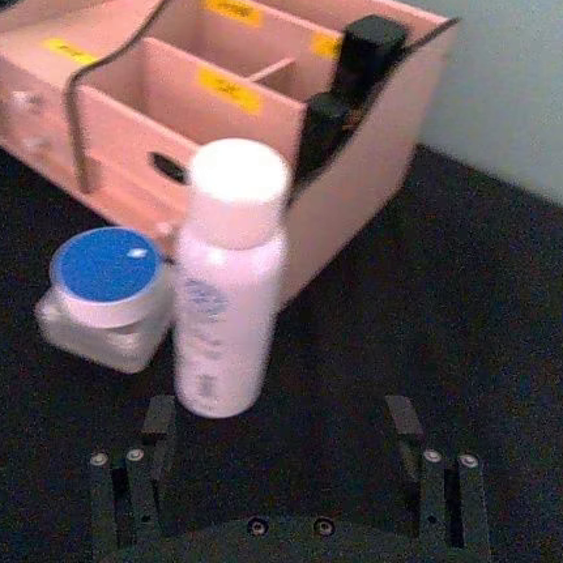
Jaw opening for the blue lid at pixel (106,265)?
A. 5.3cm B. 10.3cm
A.
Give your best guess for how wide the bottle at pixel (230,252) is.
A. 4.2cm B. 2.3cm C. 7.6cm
A.
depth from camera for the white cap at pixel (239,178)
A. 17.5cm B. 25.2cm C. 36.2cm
A.
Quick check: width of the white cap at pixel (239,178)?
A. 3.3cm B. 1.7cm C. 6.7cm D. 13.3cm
A.
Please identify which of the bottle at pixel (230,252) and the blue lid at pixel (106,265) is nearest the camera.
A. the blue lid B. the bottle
B.
